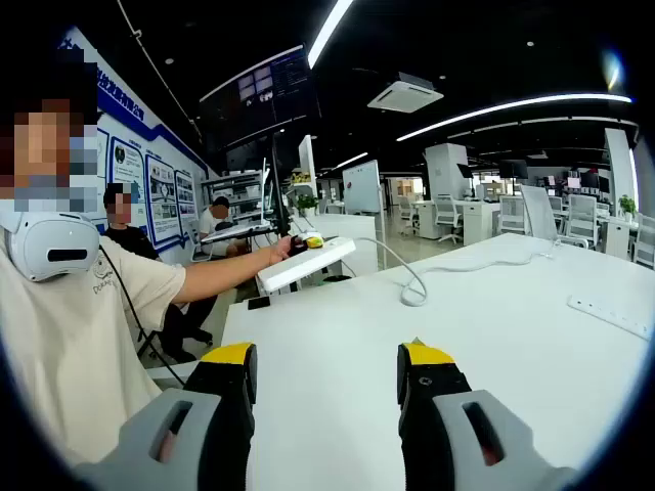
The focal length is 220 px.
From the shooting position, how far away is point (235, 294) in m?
2.519

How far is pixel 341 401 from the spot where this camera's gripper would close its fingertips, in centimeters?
12.0

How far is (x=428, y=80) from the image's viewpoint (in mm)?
2152

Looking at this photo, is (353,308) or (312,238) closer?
(353,308)

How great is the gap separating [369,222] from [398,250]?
5.507 ft

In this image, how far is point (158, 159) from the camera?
76.56 inches

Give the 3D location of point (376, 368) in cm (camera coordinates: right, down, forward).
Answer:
(5.9, 14.5, 22.8)

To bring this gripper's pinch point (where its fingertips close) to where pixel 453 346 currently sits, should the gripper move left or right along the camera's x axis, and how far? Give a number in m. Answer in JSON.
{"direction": "right", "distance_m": 0.160}

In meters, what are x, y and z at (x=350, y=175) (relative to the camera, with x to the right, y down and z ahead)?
(0.316, -0.992, 2.776)

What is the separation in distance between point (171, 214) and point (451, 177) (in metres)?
6.405

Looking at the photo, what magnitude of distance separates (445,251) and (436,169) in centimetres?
353.3

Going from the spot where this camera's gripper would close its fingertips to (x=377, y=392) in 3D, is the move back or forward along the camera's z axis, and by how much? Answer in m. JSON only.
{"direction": "forward", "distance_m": 0.063}

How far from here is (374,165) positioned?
221.0 cm

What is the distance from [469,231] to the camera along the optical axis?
2.936m

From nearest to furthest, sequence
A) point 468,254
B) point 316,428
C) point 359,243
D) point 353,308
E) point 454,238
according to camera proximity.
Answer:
point 316,428 → point 353,308 → point 468,254 → point 359,243 → point 454,238

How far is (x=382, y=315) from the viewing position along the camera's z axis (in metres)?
0.349

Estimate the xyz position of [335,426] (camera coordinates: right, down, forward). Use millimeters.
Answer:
(8, 168, 154)

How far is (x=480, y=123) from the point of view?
3.488 meters

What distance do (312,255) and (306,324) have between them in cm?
16.3

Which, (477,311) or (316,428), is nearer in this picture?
(316,428)

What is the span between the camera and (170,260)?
227.7 centimetres

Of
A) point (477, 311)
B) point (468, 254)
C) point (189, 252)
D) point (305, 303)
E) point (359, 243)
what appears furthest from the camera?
point (189, 252)

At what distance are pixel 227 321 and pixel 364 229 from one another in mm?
1780

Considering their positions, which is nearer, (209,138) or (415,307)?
(415,307)

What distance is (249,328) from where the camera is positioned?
347 millimetres

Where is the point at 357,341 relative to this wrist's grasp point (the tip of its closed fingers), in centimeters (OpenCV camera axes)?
(3.3, 7.8, 16.3)

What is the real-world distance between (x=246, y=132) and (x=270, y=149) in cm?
14.3
